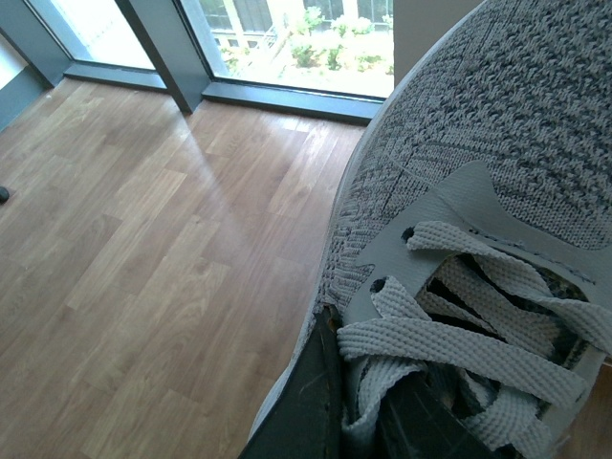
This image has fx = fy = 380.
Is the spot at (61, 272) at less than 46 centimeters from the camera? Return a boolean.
False

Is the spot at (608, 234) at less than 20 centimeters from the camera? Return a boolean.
True

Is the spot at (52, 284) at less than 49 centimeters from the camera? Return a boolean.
False

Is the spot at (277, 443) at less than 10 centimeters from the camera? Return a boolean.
True

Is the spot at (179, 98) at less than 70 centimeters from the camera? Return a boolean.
False

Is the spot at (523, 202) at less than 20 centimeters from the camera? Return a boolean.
True

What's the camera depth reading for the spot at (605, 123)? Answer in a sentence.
Measured from the camera, the spot at (605, 123) is 8.4 centimeters away.

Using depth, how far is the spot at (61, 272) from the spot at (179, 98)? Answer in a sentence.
A straight line from the spot at (61, 272) to the spot at (179, 98) would be 73.4 centimeters long.

